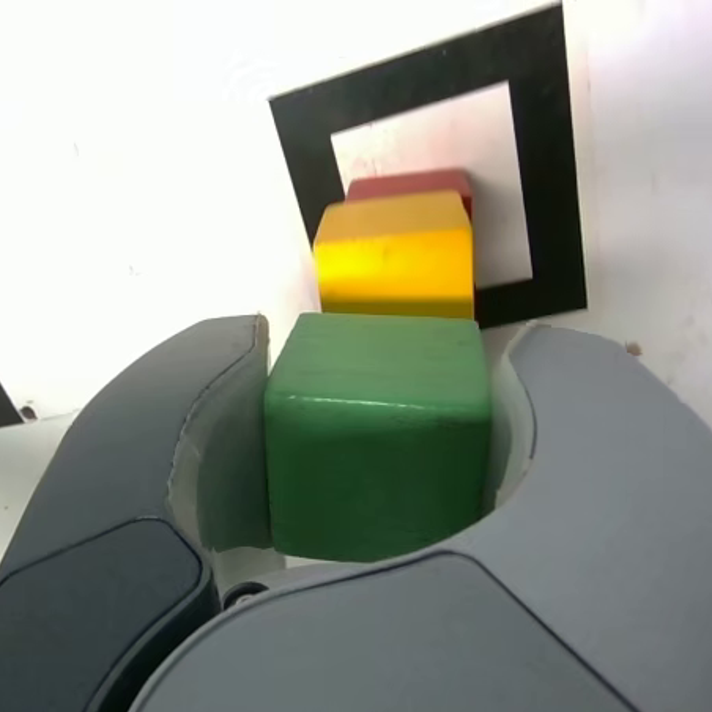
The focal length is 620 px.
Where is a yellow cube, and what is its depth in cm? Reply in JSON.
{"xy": [394, 255], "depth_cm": 15.5}
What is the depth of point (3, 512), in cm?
35.5
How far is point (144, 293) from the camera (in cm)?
26.7
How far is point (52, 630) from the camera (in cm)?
6.4
